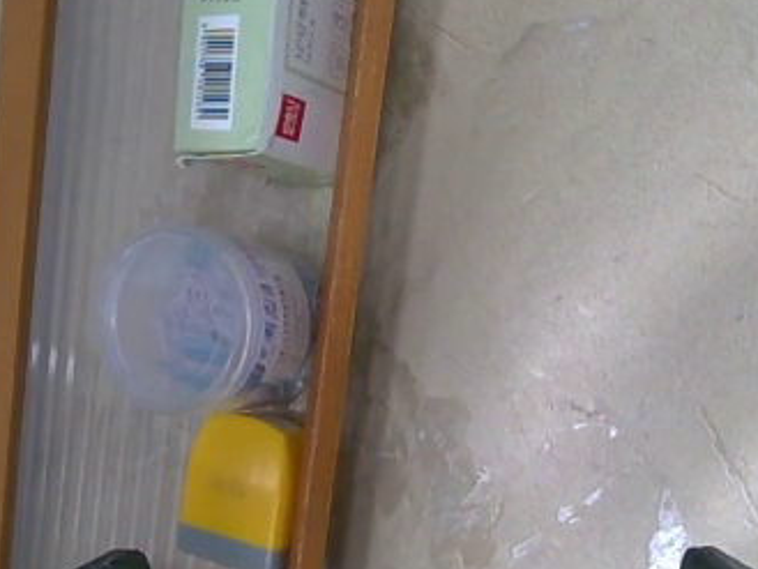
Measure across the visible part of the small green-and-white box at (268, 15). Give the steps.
Physical span ~ 4.9 cm
Edges: (185, 9), (351, 21)
Span in the image = sqrt((351 - 185)**2 + (21 - 9)**2) = 166 px
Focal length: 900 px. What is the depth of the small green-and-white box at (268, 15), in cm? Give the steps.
Depth = focal length * physical span / span in the image = 900 * 4.9 / 166 = 26.6 cm
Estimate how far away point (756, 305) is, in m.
0.249
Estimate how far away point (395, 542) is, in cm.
30.7
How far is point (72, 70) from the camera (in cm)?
36.9
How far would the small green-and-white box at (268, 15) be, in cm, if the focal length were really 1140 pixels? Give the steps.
Depth = focal length * physical span / span in the image = 1140 * 4.9 / 166 = 33.7 cm
